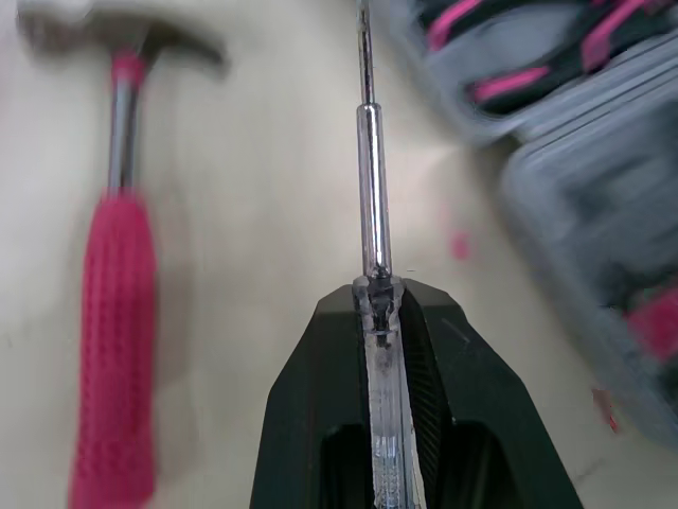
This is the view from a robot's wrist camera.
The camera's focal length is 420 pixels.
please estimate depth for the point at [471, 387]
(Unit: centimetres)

Around 6.3 cm.

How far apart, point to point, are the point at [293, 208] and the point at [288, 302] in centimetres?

Around 3.5 cm.

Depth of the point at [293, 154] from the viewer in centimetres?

Around 15.8 cm.

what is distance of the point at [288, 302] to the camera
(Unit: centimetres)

Around 14.8 cm.

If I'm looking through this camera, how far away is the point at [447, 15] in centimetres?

Around 15.7 cm.

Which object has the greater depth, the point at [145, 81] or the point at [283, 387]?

The point at [145, 81].

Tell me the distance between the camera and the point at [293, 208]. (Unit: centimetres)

Around 15.5 cm.

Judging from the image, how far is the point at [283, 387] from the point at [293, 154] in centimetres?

Around 11.0 cm.

